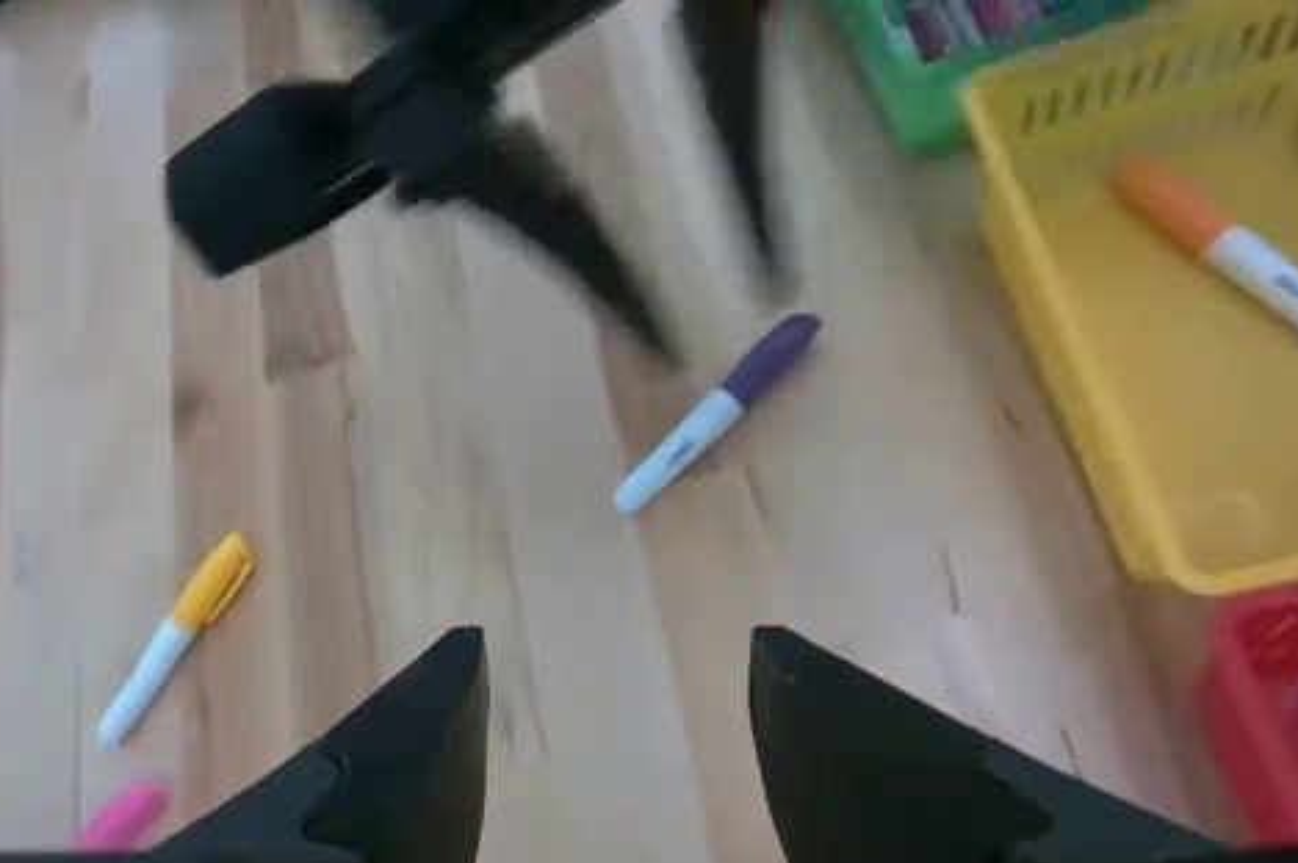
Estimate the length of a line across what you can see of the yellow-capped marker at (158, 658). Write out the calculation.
True size ≈ 8.7 cm
Opposite edges: (101, 736), (245, 544)
Apparent size = √((245 − 101)² + (736 − 544)²) = 240 px
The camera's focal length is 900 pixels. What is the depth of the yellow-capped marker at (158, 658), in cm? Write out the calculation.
Depth = focal length × true size ÷ apparent size = 900 × 8.7 ÷ 240 = 32.6 cm
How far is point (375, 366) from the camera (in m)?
0.345
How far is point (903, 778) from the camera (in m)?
0.069
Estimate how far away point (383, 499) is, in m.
0.327
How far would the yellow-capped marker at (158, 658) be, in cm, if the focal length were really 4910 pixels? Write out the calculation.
Depth = focal length × true size ÷ apparent size = 4910 × 8.7 ÷ 240 = 178.0 cm
